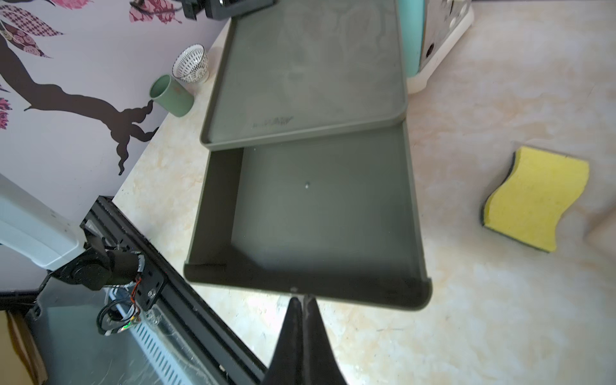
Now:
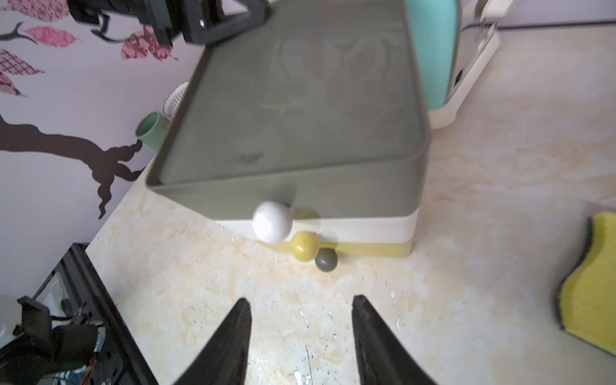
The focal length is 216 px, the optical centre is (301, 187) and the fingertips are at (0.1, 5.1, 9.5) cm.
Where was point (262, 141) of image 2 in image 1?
[282, 105]
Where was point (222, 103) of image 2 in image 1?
[250, 74]
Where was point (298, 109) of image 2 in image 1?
[308, 77]
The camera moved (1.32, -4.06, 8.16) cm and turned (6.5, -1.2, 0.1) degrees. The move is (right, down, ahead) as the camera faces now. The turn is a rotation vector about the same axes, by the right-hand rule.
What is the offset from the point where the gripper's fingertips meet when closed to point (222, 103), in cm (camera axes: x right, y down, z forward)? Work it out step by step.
Same point in image 1: (250, 74)
Lens distortion: small
With the camera's turn undone = (250, 74) rotated by (-6.5, 1.2, -0.1) degrees = (257, 104)
Parallax in x = 257 - 222 = 35 px
Pixels from centre = 257 - 301 = -44 px
Depth = (focal length × move right - pixels from centre × move ahead) / parallax = (216 × 1.32 - (-44) × 8.16) / 35 = (285.12 - (-359.04)) / 35 = 644.16 / 35 = 18.4 cm
Right of the camera ≈ -6.7 cm
Down from the camera ≈ -6.7 cm
From the fingertips = (right, down, depth) - fingertips = (-6.7, -6.7, 18.4) - (0.1, 5.1, 9.5) = (-6.8, -11.8, 8.9) cm
Is that point where the fingertips would close? no
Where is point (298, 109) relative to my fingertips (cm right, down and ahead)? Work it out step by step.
Same point in image 1: (308, 77)
Lens distortion: small
With the camera's turn undone = (308, 77) rotated by (-6.5, 1.2, -0.1) degrees = (312, 106)
Parallax in x = 312 - 298 = 14 px
Pixels from centre = 312 - 301 = 11 px
Depth = (focal length × move right - pixels from centre × move ahead) / parallax = (216 × 1.32 - 11 × 8.16) / 14 = (285.12 - 89.76) / 14 = 195.36 / 14 = 14.0 cm
Right of the camera ≈ -0.2 cm
Down from the camera ≈ -4.7 cm
From the fingertips = (right, down, depth) - fingertips = (-0.2, -4.7, 14.0) - (0.1, 5.1, 9.5) = (-0.3, -9.8, 4.5) cm
Is that point where the fingertips would close? no
